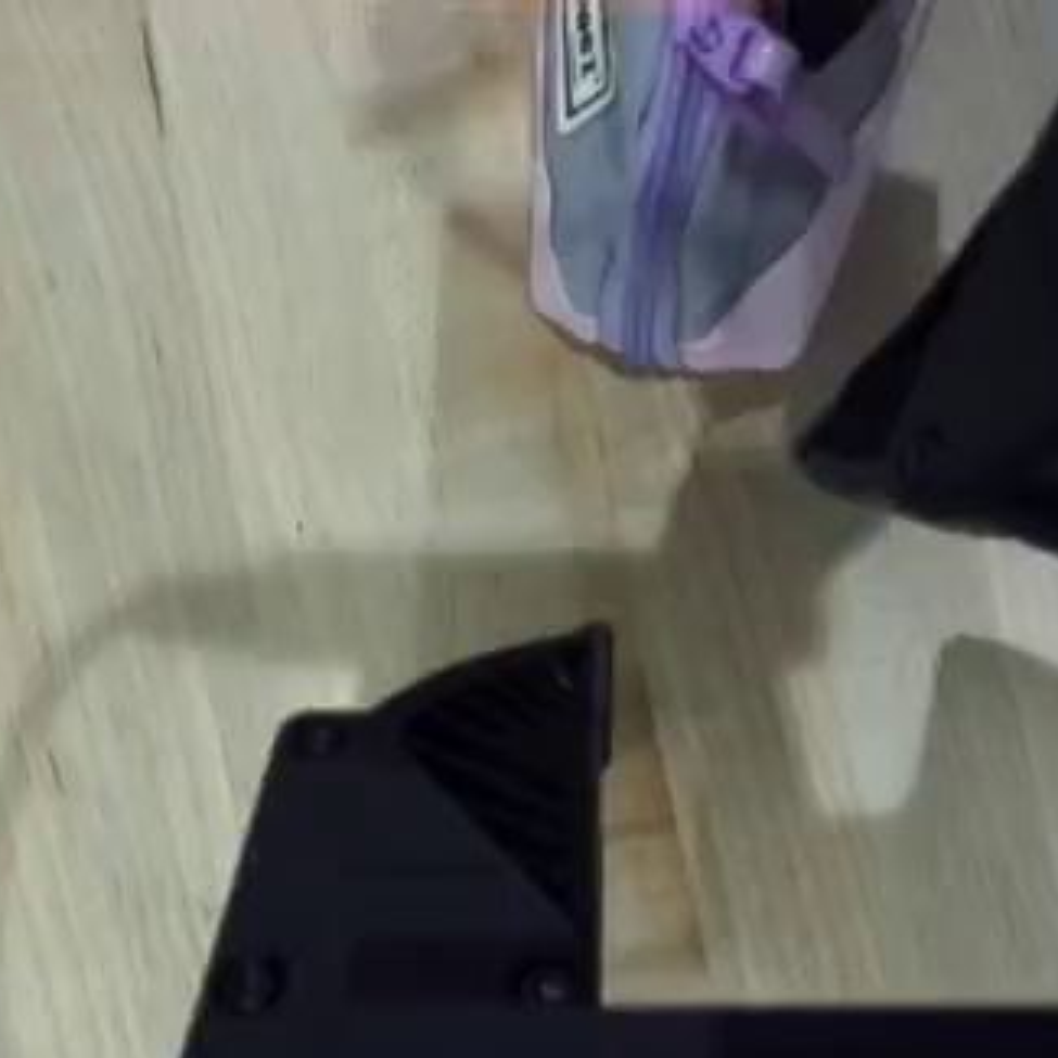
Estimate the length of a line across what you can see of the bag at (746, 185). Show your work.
Actual span ≈ 7.7 cm
Opposite edges: (535, 185), (867, 185)
Apparent span = 867 − 535 = 332 px
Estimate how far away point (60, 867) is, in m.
0.289
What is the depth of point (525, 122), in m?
0.306
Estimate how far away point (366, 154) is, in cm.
30.4
